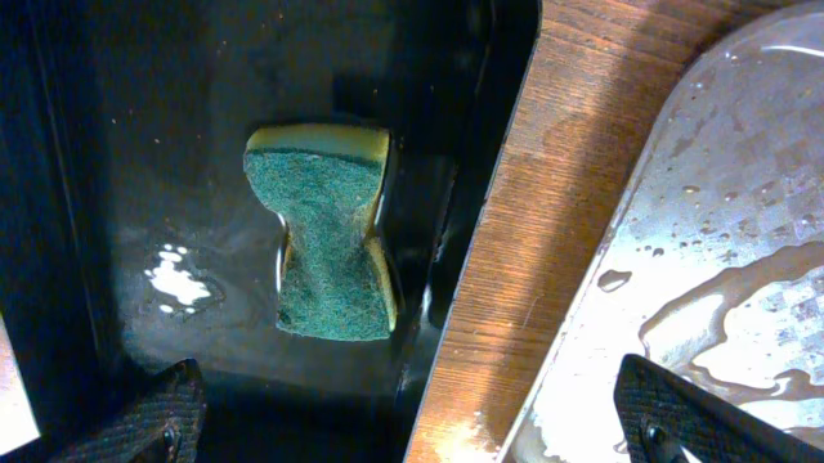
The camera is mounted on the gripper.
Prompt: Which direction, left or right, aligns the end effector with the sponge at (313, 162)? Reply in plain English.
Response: I'd say left.

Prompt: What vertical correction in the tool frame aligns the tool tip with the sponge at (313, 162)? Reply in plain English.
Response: Move 1.1 inches up.

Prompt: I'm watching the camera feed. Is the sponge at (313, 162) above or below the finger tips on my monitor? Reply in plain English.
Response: The sponge at (313, 162) appears above the finger tips in the photo.

